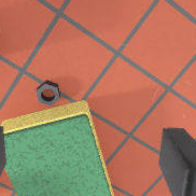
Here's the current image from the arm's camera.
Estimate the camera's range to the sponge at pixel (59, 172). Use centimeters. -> ~21.3 cm
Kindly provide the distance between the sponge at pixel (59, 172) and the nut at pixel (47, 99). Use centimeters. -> ~5.5 cm
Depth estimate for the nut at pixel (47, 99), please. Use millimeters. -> ~216 mm
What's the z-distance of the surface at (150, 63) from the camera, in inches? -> ~8.4 in
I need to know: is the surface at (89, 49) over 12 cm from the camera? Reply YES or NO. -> YES
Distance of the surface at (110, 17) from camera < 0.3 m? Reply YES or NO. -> YES
